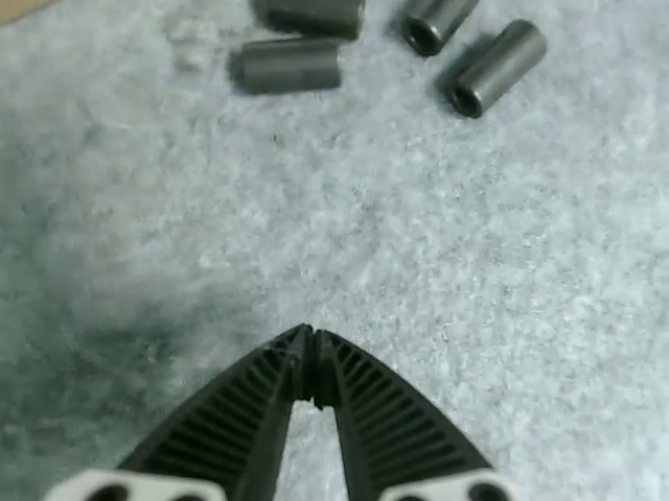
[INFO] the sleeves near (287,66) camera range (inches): 7
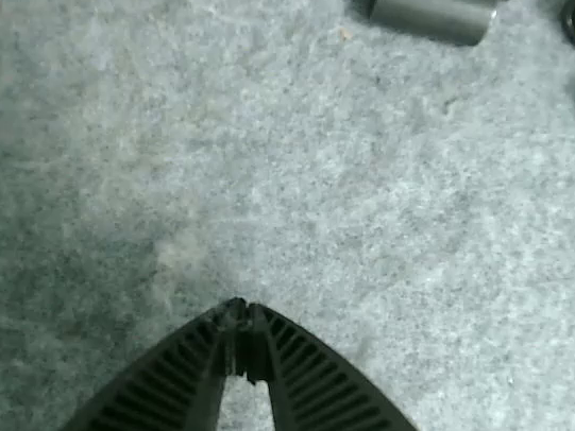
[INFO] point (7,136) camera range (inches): 6
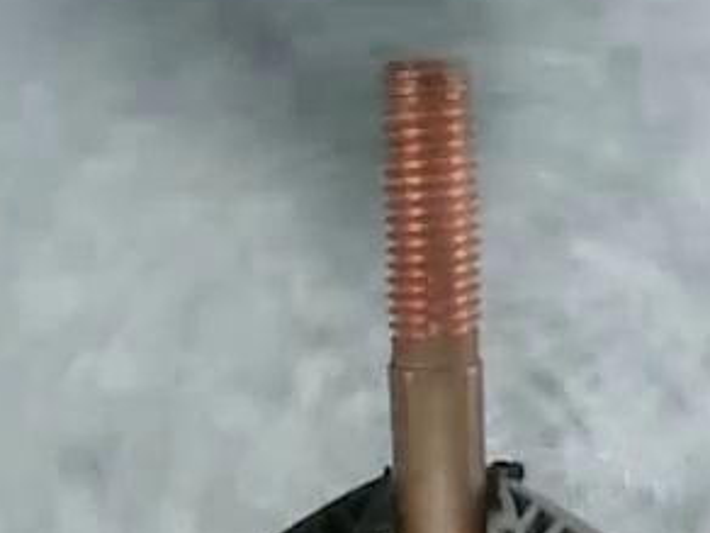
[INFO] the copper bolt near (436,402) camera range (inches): 5
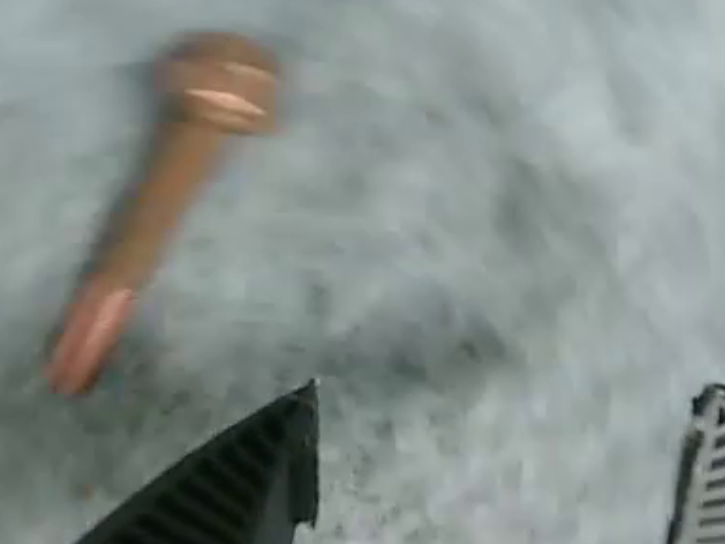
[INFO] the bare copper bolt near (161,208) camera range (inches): 6
